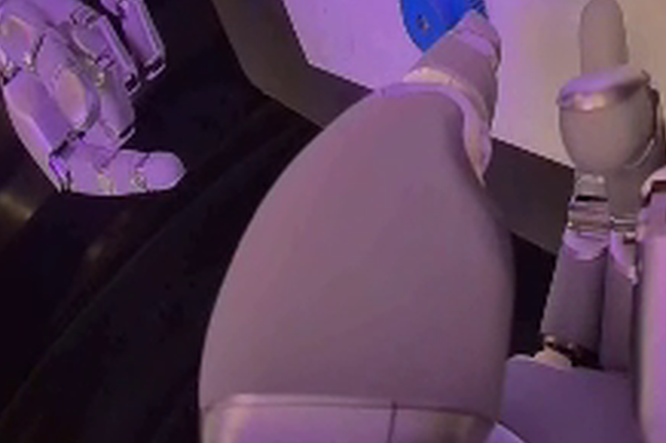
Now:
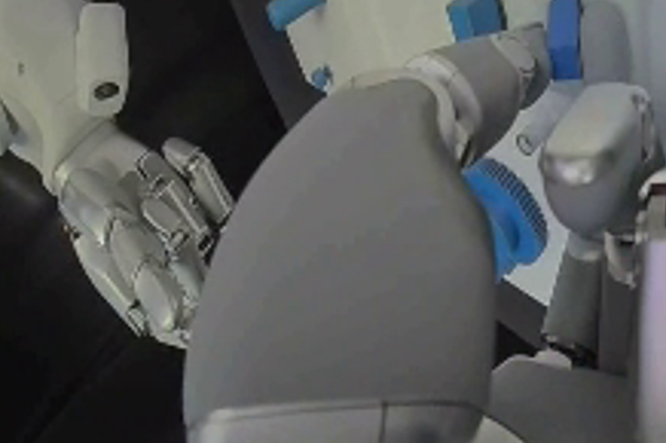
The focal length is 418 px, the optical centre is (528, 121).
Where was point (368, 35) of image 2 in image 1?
out of view
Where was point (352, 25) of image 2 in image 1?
out of view
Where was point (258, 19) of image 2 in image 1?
out of view
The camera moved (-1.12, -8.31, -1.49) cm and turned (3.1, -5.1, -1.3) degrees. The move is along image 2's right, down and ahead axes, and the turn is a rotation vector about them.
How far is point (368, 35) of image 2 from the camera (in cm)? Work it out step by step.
Match in image 1: out of view, so can't triangulate
Estimated depth ≈ 25.8 cm
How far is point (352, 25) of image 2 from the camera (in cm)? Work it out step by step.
Match in image 1: out of view, so can't triangulate
Estimated depth ≈ 26.3 cm
